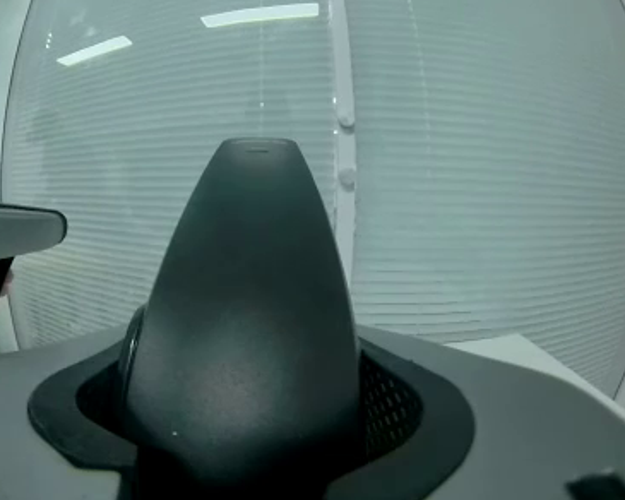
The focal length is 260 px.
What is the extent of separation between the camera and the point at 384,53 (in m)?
0.42

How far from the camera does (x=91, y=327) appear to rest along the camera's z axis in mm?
530

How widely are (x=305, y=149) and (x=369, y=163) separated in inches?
4.74

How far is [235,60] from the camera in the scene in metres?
0.42

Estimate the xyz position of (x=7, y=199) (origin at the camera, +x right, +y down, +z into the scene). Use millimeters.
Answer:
(-910, -95, 439)

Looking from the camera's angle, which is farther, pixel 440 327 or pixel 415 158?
pixel 440 327

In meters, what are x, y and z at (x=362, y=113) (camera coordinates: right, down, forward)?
(0.102, -0.246, 0.445)

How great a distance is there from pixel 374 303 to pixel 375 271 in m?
0.07

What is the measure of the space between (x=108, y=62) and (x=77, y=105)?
14.0cm

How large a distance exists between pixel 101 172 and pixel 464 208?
77.9 centimetres

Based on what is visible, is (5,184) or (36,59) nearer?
(36,59)

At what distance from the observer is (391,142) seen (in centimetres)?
45.7

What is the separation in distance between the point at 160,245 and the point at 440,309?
1.936ft

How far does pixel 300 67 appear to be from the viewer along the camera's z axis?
42.5 cm

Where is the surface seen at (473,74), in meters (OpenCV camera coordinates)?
(0.345, -0.323, 0.425)

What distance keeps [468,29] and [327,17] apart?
0.995ft

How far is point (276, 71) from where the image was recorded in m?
0.43

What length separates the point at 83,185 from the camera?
1.477 feet

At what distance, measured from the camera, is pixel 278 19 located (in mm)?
397

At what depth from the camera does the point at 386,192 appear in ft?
1.56
